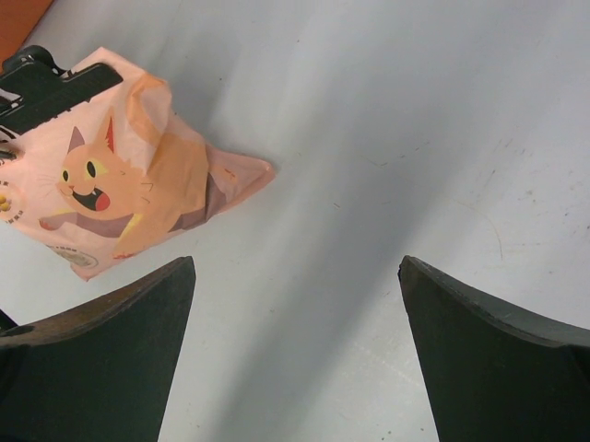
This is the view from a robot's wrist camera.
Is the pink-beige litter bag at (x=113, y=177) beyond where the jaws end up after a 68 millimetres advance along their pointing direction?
Yes.
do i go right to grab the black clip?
No.
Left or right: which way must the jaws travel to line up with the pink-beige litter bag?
Left.
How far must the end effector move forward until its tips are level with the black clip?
About 154 millimetres.
